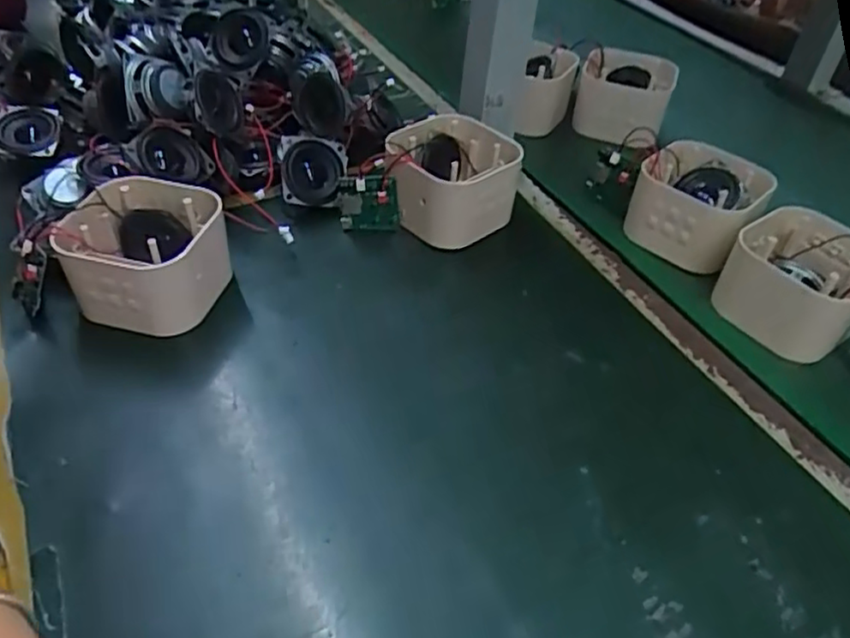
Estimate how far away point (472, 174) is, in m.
0.49
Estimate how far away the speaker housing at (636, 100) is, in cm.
69.4
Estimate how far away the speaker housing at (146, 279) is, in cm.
44.4
